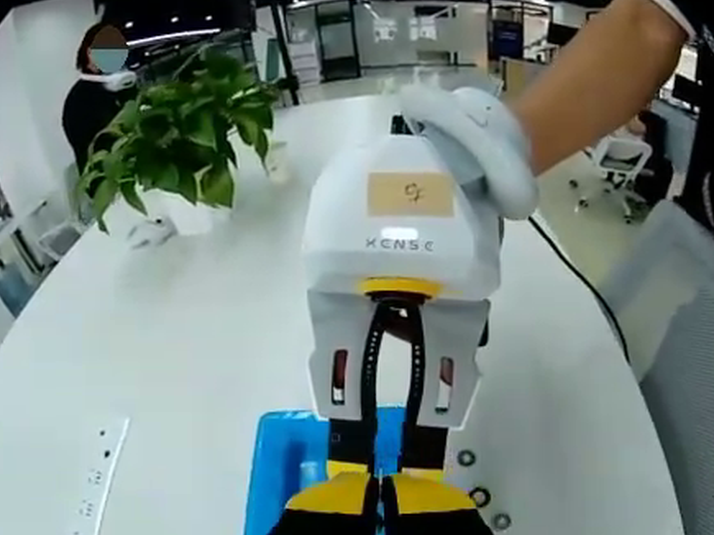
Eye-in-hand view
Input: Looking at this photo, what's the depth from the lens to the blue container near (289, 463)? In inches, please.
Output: It's 10.8in away.
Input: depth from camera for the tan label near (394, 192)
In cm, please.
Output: Close to 9.7cm.
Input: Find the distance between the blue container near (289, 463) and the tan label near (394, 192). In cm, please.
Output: Estimated: 25.5cm.
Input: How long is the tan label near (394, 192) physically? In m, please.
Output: My estimate is 0.025m.
